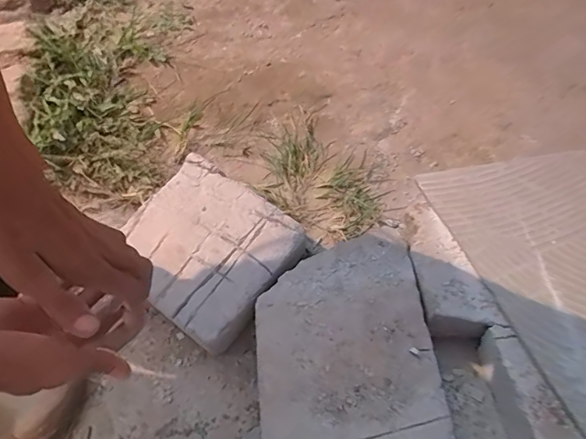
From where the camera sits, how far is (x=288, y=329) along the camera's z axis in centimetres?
52.9

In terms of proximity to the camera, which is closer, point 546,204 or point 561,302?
point 561,302

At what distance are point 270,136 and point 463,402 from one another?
465 mm

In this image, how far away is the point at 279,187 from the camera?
696mm

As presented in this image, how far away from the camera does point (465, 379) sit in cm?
55.0

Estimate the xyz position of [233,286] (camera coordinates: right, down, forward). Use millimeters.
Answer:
(-73, 82, 561)

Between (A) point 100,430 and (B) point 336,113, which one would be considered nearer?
(A) point 100,430

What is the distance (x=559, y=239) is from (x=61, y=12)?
36.40 inches

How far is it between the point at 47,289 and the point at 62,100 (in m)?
0.516

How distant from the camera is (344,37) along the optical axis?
33.04 inches

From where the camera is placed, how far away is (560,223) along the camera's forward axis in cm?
54.9

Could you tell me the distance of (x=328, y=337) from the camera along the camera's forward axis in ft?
1.713

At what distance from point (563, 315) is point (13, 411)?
62.0 cm

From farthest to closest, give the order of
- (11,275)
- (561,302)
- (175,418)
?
(175,418) → (561,302) → (11,275)

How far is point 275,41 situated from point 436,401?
0.666 meters

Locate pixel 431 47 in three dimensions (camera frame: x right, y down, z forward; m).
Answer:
(0.239, -0.296, 0.788)

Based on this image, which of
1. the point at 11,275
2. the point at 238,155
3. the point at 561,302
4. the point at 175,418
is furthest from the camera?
the point at 238,155

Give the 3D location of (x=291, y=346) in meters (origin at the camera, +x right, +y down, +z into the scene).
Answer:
(-0.002, 0.144, 0.517)

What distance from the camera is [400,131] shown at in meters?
0.731

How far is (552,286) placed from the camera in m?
0.515

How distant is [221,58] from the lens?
84.9cm

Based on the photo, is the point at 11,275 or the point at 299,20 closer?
the point at 11,275

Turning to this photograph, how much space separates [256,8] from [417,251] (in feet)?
2.092
